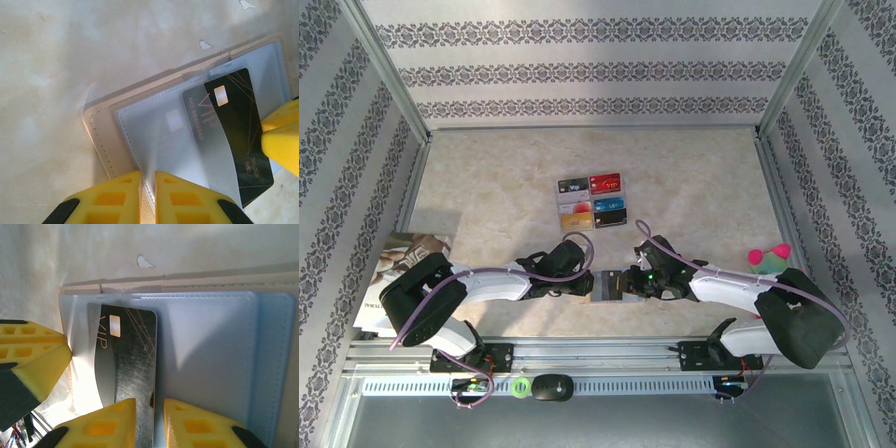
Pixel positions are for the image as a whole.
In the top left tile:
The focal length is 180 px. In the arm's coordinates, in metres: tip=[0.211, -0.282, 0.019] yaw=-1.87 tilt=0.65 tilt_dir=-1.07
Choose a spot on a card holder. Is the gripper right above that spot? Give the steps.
Card holder: pixel (140, 121)
Going straight down, the gripper lands at: (143, 177)
Error right in the picture ≈ -0.002 m
Error up in the picture ≈ 0.030 m
Picture right, in the arm's axes = (cos(yaw), sin(yaw)) = (cos(-1.87), sin(-1.87)) = (-0.295, -0.956)
Picture up, in the arm's axes = (-sin(yaw), cos(yaw)) = (0.956, -0.295)
Move = error right × picture right + error up × picture up = -0.002 × (-0.295, -0.956) + 0.030 × (0.956, -0.295) = (0.029, -0.007) m
Target = tip + move = (0.211, -0.282) + (0.029, -0.007) = (0.240, -0.289) m
Distance to move = √(0.029² + (-0.007)²) = 0.030 m
Lined up (within 0.02 m)? 0.030 ≥ 0.02, so no
